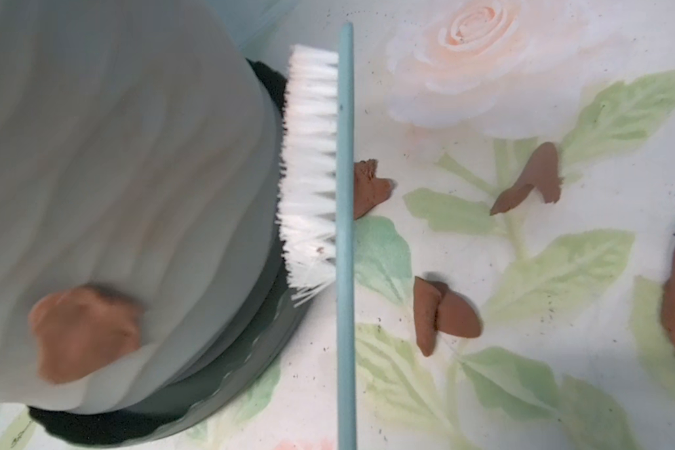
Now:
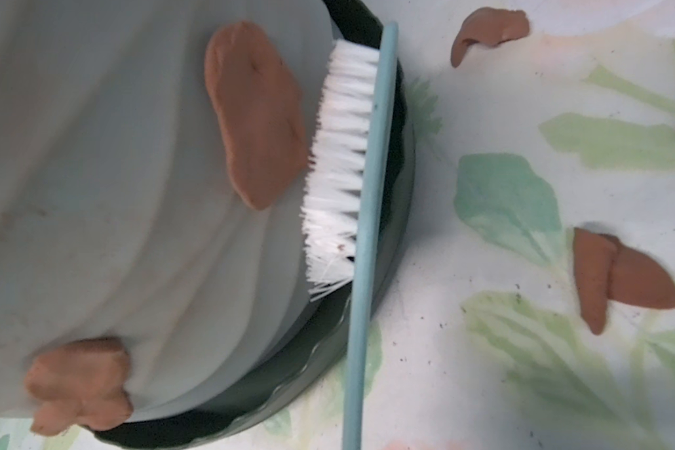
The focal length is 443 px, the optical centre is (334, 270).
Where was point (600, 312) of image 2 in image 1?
[429, 339]
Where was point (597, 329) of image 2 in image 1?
[427, 352]
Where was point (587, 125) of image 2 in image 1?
[434, 198]
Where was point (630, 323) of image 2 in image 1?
[450, 347]
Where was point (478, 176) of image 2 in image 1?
[359, 232]
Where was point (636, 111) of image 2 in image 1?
[466, 190]
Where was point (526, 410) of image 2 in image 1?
[377, 413]
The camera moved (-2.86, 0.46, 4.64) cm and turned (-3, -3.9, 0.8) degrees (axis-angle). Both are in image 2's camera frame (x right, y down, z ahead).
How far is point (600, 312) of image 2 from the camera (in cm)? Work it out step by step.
Match in image 1: (429, 339)
Lens distortion: small
Corrected for the turn = (429, 339) rotated by (3, 3.9, -0.8) degrees = (461, 315)
Parallax in x = 461 - 600 = -139 px
Pixels from centre = 461 - 334 = 127 px
Depth = (focal length * move right - pixels from centre * move ahead) / parallax = (443 * (-2.86) - 127 * 4.64) / (-139) = (-1266.98 - 589.28) / (-139) = -1856.26 / (-139) = 13.4 cm
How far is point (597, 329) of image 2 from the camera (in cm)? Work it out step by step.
Match in image 1: (427, 352)
Lens distortion: small
Corrected for the turn = (427, 352) rotated by (3, 3.9, -0.8) degrees = (459, 328)
Parallax in x = 459 - 597 = -138 px
Pixels from centre = 459 - 334 = 125 px
Depth = (focal length * move right - pixels from centre * move ahead) / parallax = (443 * (-2.86) - 125 * 4.64) / (-138) = (-1266.98 - 580) / (-138) = -1846.98 / (-138) = 13.4 cm
